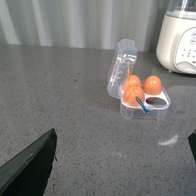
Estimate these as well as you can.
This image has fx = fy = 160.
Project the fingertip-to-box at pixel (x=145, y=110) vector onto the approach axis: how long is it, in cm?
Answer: 17.7
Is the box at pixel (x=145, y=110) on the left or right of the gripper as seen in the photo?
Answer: right
